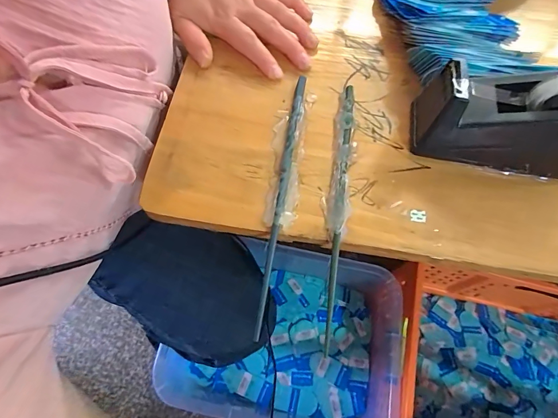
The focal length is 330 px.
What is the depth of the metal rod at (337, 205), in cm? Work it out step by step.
Endpoints: (344, 89), (328, 354)
Actual span ≈ 21.9 cm
Span in the image = √((344 − 328)² + (354 − 89)²) = 265 px
Distance = focal length × actual span / span in the image = 330 × 21.9 / 265 = 27.3 cm
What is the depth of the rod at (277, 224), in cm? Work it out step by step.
Endpoints: (303, 76), (254, 341)
Actual span ≈ 22.5 cm
Span in the image = √((303 − 254)² + (341 − 76)²) = 269 px
Distance = focal length × actual span / span in the image = 330 × 22.5 / 269 = 27.6 cm
